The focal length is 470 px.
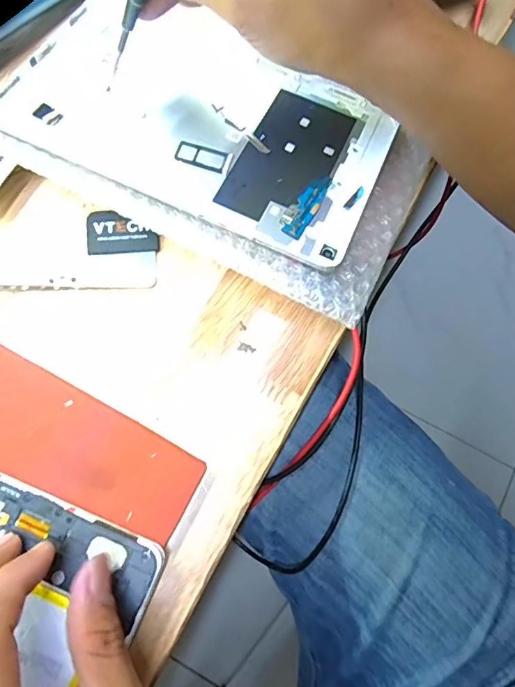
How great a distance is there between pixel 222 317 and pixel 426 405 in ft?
2.821

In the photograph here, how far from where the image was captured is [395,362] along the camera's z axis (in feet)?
3.434

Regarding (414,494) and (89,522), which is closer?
(89,522)

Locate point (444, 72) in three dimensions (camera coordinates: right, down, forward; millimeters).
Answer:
(81, -117, 204)

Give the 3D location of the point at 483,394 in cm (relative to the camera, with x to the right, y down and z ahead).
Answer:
(47.8, 10.7, 101.6)

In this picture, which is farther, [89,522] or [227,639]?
[227,639]

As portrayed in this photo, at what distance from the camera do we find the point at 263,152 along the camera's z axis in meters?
0.268

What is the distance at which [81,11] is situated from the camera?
287 mm

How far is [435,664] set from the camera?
12.29 inches

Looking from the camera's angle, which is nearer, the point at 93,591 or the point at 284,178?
the point at 93,591

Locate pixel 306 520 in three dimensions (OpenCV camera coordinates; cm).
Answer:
(3.0, 10.9, 29.3)

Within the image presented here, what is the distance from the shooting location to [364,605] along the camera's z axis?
30.8cm

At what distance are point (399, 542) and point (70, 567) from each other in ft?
0.623

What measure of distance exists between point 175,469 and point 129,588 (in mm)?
54

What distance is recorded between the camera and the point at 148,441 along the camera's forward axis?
231mm

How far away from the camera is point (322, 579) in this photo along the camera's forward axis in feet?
1.022

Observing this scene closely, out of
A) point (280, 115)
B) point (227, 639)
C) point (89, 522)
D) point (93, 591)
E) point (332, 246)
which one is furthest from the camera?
point (227, 639)

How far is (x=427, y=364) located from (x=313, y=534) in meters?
0.820

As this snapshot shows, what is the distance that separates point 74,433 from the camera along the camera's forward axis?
0.752ft

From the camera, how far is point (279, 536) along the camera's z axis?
30.8 cm

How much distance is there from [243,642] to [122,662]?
2.709ft

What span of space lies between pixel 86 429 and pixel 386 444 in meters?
0.181

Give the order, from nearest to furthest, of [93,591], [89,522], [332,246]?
[93,591] → [89,522] → [332,246]
